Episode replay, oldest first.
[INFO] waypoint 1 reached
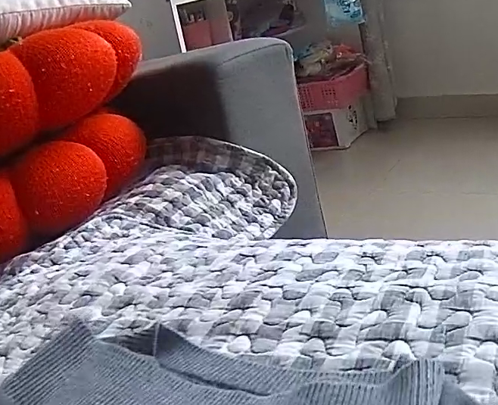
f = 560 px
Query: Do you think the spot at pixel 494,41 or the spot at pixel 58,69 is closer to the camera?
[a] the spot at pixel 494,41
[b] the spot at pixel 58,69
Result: b
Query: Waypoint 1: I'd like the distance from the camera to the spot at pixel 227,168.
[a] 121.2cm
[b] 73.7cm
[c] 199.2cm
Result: b
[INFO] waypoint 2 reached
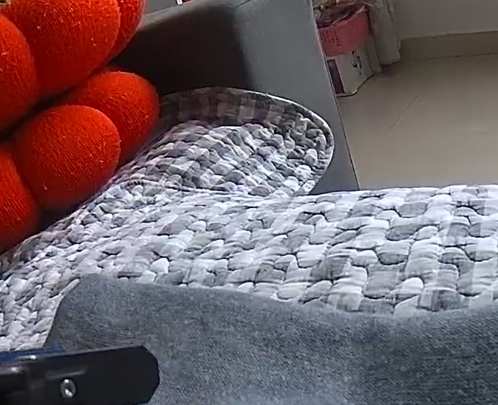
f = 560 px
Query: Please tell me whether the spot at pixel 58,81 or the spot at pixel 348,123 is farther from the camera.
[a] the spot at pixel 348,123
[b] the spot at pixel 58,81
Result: a
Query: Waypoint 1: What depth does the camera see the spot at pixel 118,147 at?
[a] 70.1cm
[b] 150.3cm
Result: a
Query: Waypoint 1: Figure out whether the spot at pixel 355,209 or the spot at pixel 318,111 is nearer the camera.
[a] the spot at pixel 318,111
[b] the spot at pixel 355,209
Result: b
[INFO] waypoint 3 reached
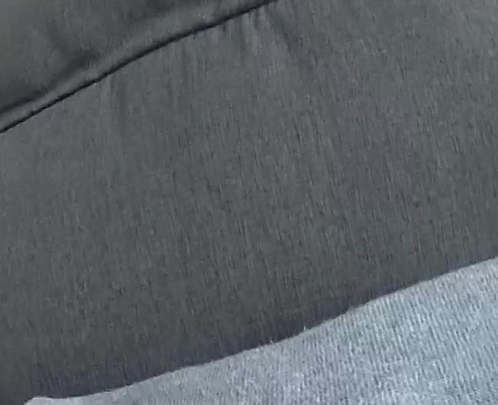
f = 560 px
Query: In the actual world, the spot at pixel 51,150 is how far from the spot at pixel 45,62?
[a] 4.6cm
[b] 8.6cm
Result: b
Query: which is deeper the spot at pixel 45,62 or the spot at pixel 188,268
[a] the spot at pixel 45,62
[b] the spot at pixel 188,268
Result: a
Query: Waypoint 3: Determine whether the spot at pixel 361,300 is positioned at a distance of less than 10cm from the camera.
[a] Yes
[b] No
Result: b
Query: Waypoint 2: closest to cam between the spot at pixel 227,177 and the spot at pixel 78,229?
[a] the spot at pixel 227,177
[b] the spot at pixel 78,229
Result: b
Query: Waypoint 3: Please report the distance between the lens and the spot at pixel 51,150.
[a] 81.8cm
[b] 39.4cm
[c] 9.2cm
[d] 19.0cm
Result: b
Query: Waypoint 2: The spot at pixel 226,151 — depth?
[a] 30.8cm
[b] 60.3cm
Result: b
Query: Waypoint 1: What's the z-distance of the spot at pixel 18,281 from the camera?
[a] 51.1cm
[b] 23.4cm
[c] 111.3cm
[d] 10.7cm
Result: a
